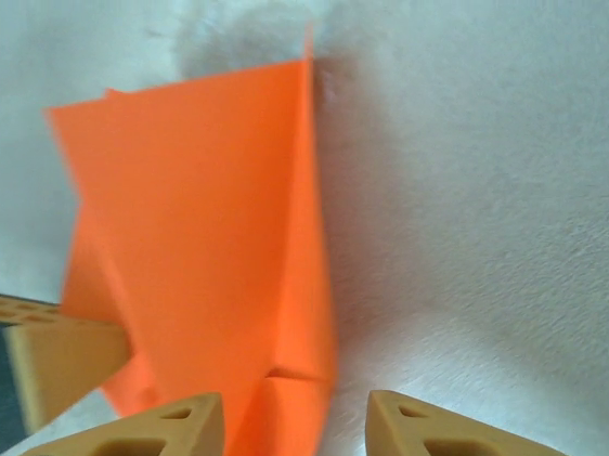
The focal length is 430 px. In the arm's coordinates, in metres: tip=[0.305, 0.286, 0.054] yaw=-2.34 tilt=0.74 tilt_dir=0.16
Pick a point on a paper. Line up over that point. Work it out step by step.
Paper: at (209, 238)
Spot straight below the gripper: (379, 365)
Error right in the image ≈ -0.045 m
Error up in the image ≈ 0.038 m
Image right, in the arm's axes = (cos(yaw), sin(yaw)) = (cos(-2.34), sin(-2.34)) = (-0.696, -0.718)
Image up, in the arm's axes = (-sin(yaw), cos(yaw)) = (0.718, -0.696)
Move = error right × image right + error up × image up = -0.045 × (-0.696, -0.718) + 0.038 × (0.718, -0.696) = (0.059, 0.006) m
New position = tip + move = (0.305, 0.286) + (0.059, 0.006) = (0.364, 0.292) m
Distance to move = √(0.059² + 0.006²) = 0.059 m
Lined up before the move (within 0.02 m)? 0.059 ≥ 0.02, so no
